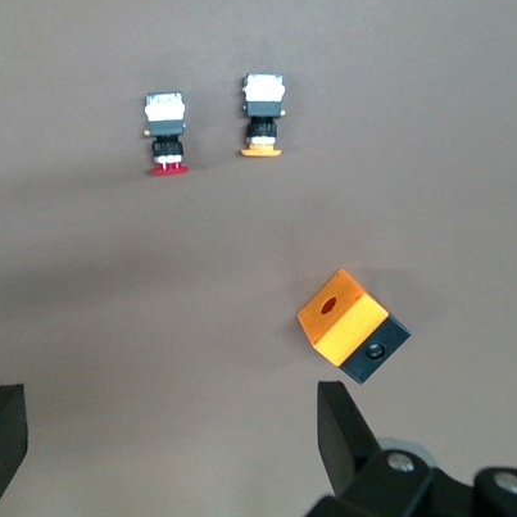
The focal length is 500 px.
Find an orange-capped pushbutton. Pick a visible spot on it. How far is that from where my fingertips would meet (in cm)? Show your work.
Where the fingertips would meet: pixel (171, 391), depth: about 16.4 cm
Orange-capped pushbutton: pixel (343, 314), depth: about 46.6 cm
Ahead = object depth - fingertip depth = 46.6 - 16.4 = 30.2 cm
Right of the fingertips: about 14.1 cm
Down from the fingertips: about 3.8 cm
Total distance = sqrt(ahead^2 + right^2 + down^2) = sqrt(30.2^2 + 14.1^2 + 3.8^2) = 33.5 cm
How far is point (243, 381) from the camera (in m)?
0.55
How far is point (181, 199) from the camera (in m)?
0.51
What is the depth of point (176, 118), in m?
0.46
